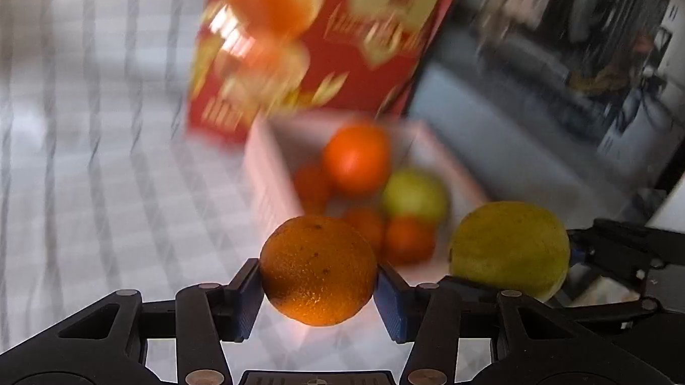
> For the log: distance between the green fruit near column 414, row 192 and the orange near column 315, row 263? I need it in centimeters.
23.1 cm
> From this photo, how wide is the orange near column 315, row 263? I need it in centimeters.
4.2 cm
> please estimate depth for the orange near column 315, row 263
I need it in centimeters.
12.8 cm
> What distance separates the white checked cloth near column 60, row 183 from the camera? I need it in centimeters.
29.3 cm
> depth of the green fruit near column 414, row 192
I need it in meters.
0.340 m
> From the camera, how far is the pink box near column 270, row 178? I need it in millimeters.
303 mm
